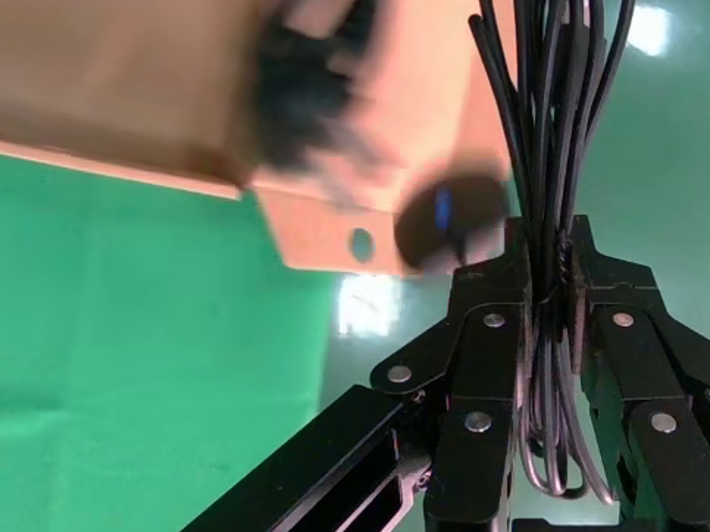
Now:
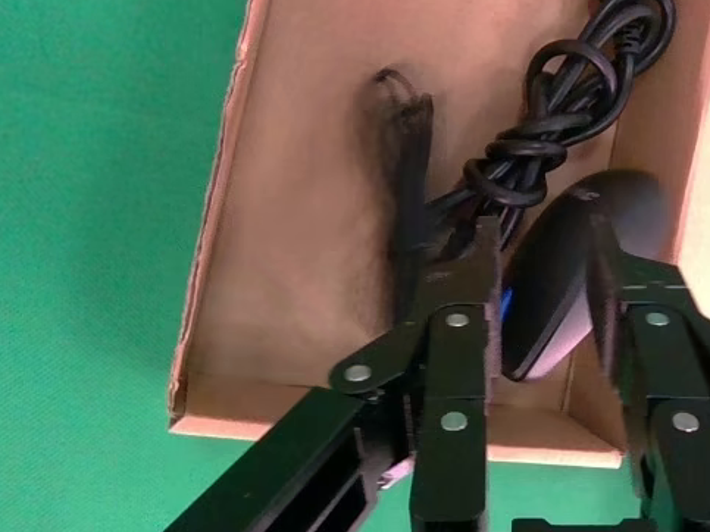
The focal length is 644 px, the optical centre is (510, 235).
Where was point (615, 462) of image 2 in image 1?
[228, 196]
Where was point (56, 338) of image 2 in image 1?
out of view
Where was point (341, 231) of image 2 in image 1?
[7, 12]
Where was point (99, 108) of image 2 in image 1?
out of view
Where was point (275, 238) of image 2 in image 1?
out of view
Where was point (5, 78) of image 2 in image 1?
out of view
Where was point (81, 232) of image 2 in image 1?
out of view
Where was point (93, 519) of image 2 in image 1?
out of view
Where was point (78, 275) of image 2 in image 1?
out of view
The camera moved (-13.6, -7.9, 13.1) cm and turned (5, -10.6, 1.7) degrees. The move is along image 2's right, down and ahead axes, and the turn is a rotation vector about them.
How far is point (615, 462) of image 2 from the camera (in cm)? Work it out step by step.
Same point in image 1: (228, 196)
Lens distortion: small
With the camera's turn undone = (228, 196) rotated by (-5, 10.6, -1.7) degrees = (361, 259)
Parallax in x = 361 − 615 = -254 px
Pixels from centre = 361 − 510 = -149 px
Depth = (focal length × move right − pixels from centre × move ahead) / parallax = (644 × (-13.6) − (-149) × 13.1) / (-254) = (-8758.4 − (-1951.9)) / (-254) = -6806.5 / (-254) = 26.8 cm
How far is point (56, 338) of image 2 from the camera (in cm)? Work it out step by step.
Same point in image 1: out of view, so can't triangulate
Depth ≈ 22.4 cm
